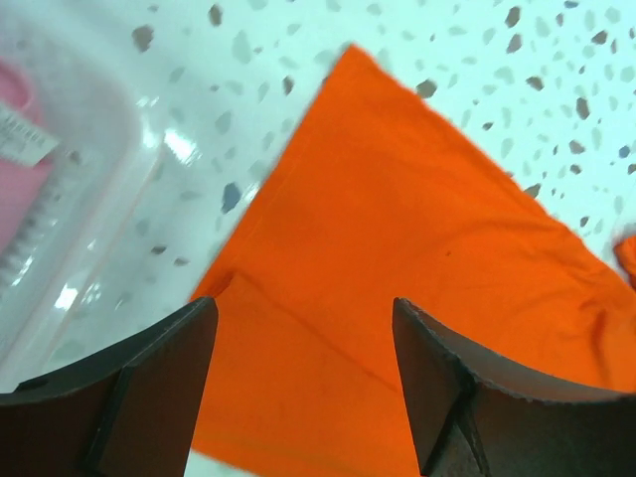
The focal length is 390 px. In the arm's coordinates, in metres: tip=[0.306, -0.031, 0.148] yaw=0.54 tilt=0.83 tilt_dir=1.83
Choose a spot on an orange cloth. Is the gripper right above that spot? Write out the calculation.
Orange cloth: at (381, 206)
Where the gripper would land: (254, 266)
Gap right in the image ≈ 0.099 m
Gap up in the image ≈ 0.044 m
Image right, in the arm's axes = (cos(yaw), sin(yaw)) = (cos(0.54), sin(0.54)) = (0.858, 0.514)
Image up, in the arm's axes = (-sin(yaw), cos(yaw)) = (-0.514, 0.858)
Move = gap right × image right + gap up × image up = 0.099 × (0.858, 0.514) + 0.044 × (-0.514, 0.858) = (0.062, 0.089) m
New position = tip + move = (0.306, -0.031) + (0.062, 0.089) = (0.368, 0.058) m
Length of the move = √(0.062² + 0.089²) = 0.108 m
Lined up (within 0.02 m)? 0.108 ≥ 0.02, so no
